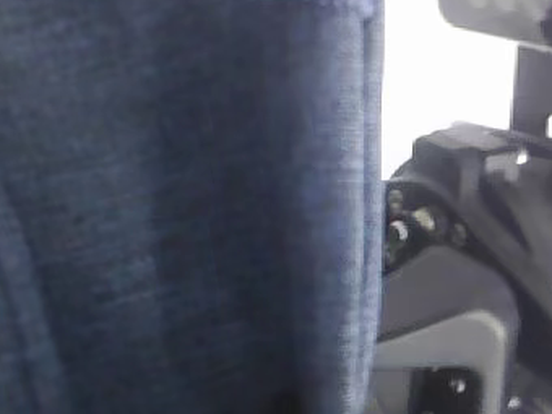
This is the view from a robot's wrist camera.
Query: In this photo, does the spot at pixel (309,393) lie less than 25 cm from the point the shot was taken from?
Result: Yes.
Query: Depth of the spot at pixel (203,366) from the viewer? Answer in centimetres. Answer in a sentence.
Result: As far as I can tell, the spot at pixel (203,366) is 10.3 cm from the camera.
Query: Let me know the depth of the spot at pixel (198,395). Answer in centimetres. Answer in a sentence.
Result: From the viewpoint of this photo, the spot at pixel (198,395) is 10.3 cm away.
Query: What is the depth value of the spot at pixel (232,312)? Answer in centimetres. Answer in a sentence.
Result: The scene depth at the spot at pixel (232,312) is 10.3 cm.
